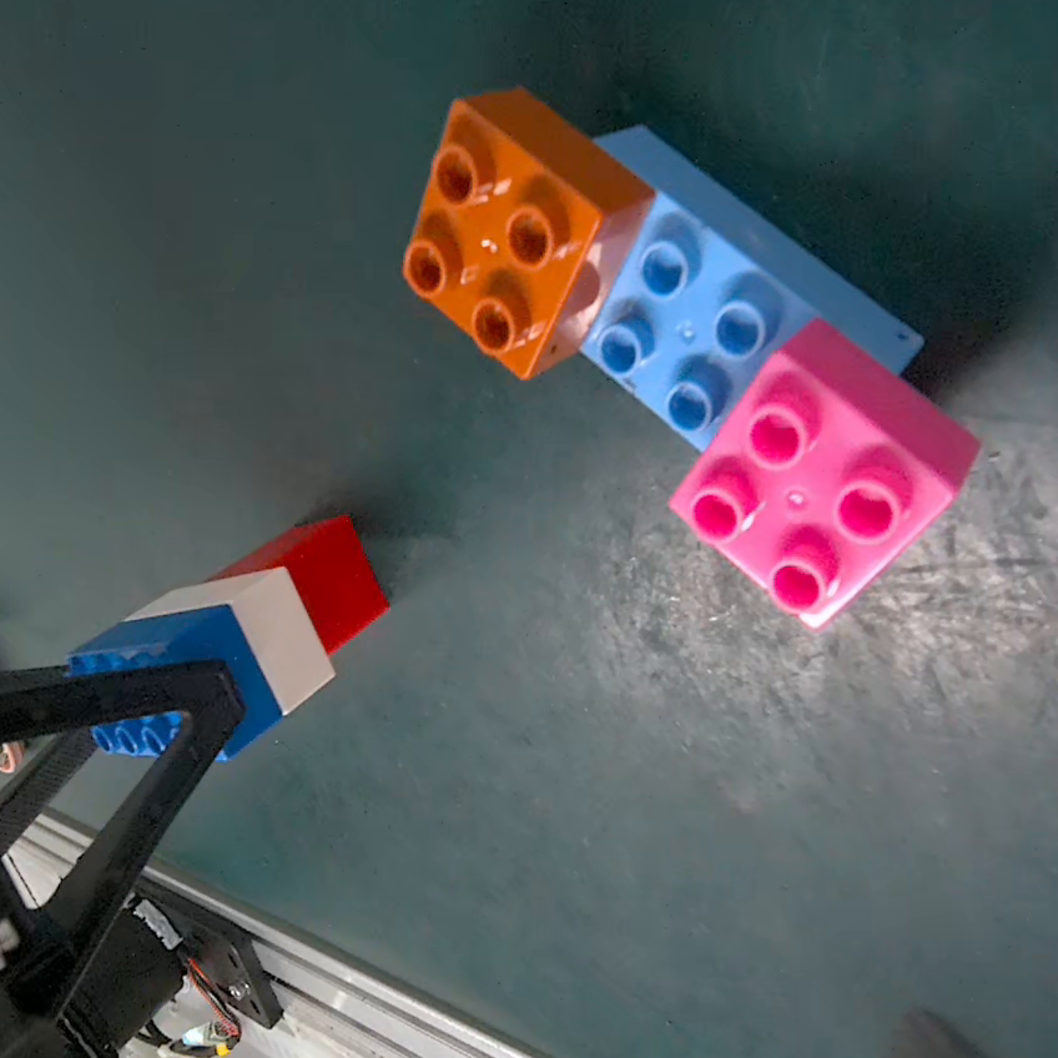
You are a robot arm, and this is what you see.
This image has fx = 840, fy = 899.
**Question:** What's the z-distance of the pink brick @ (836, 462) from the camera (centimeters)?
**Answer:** 12.6 cm or so.

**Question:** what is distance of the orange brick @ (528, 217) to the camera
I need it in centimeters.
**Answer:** It's 13.7 cm away.

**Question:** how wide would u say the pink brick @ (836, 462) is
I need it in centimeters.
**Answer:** I'd say 3.1 cm.

